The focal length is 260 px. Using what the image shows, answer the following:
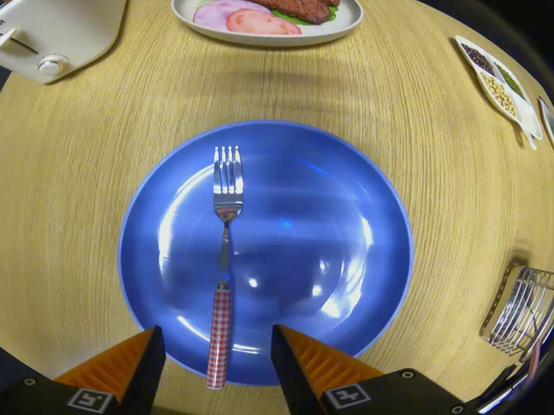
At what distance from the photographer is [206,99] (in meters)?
0.201

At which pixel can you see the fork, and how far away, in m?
[224, 249], 0.181 m

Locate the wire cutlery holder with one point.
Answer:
(528, 309)

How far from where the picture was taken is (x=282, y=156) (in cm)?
18.5

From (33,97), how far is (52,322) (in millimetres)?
329

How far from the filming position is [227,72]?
20.3 centimetres

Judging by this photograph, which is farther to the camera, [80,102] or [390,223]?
[80,102]

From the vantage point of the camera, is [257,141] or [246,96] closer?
[257,141]

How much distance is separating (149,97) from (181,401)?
35.6cm

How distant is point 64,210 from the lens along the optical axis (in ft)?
0.629

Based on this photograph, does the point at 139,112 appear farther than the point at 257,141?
Yes

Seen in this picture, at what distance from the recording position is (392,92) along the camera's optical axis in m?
0.205

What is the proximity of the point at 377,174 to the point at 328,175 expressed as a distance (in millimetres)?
37

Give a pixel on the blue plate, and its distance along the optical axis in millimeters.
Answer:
[336,194], 186 millimeters

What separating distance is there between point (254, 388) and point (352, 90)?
32.1 cm

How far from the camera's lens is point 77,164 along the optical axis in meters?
0.194

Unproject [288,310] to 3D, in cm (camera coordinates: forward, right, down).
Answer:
(18.4, 1.2, 8.7)

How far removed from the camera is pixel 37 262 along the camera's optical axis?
18.8cm

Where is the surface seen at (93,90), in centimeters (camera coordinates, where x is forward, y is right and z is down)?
(19.8, -17.8, -14.9)

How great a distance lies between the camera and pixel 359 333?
0.167 m
